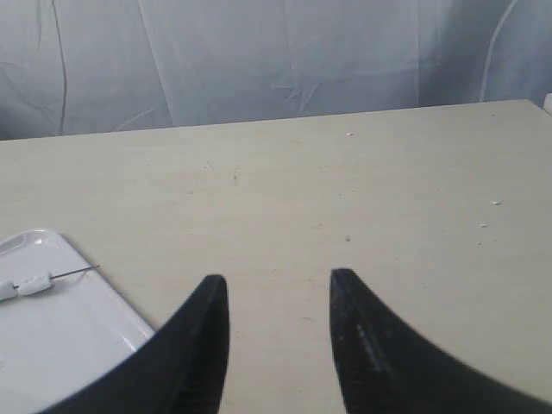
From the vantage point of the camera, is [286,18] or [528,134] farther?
[286,18]

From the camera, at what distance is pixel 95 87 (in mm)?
835

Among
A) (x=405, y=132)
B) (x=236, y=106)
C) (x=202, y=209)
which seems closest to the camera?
(x=202, y=209)

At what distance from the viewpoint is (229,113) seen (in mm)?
833

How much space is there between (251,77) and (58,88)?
387 millimetres

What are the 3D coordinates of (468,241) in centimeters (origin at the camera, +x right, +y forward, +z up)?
(18.2, 40.2, -4.9)

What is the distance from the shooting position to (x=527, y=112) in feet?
2.057

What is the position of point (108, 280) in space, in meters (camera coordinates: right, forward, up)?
(-0.157, 0.403, -0.086)

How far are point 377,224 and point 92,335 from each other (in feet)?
0.918

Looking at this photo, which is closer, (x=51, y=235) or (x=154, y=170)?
(x=51, y=235)

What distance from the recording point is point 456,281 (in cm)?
36.2

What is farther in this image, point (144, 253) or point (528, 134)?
point (528, 134)

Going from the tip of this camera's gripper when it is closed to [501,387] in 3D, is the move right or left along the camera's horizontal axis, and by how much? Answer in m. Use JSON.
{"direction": "right", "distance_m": 0.032}

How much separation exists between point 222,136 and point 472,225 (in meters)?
0.382

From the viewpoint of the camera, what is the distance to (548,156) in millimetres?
518

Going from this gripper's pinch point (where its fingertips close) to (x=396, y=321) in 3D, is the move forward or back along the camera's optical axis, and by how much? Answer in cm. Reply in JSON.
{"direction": "back", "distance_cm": 3.2}

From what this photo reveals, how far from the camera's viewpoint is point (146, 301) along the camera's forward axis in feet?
1.232

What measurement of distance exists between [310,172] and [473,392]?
0.480 meters

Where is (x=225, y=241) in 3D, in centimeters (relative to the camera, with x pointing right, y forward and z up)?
(-5.1, 43.6, -5.4)

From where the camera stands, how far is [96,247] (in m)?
0.447

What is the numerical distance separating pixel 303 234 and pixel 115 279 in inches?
7.35

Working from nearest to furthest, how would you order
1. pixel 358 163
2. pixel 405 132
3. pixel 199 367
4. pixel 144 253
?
pixel 199 367
pixel 144 253
pixel 358 163
pixel 405 132

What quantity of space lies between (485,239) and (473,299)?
0.082m

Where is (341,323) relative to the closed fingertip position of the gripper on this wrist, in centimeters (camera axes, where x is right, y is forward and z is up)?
(1.4, -1.9, 0.2)

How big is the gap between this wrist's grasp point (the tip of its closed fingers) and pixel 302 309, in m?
0.241

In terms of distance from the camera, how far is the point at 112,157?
63.1cm

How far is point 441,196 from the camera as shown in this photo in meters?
0.470
